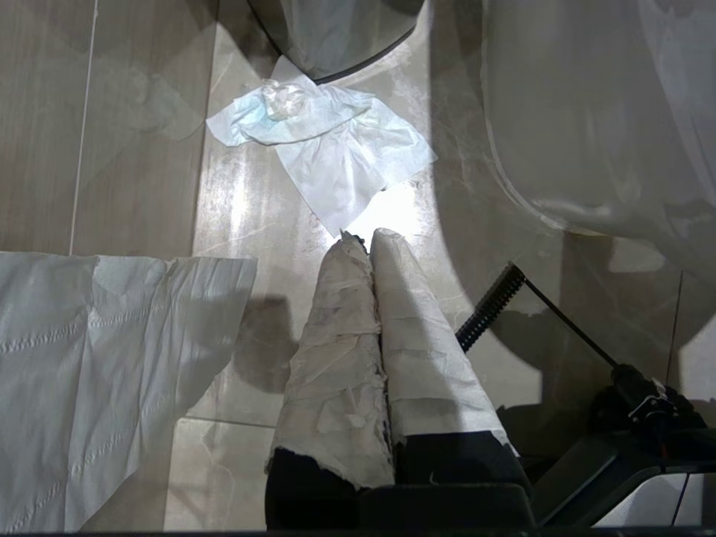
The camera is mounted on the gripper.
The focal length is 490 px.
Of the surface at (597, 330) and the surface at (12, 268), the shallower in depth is the surface at (12, 268).
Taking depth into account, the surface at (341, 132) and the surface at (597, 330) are four hundred twenty-two millimetres apart.
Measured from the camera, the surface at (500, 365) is six hundred forty-three millimetres away.
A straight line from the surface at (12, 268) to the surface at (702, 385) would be seven hundred eighty-seven millimetres long.
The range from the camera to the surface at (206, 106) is six hundred eight millimetres.
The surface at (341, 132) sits six hundred fourteen millimetres from the camera.
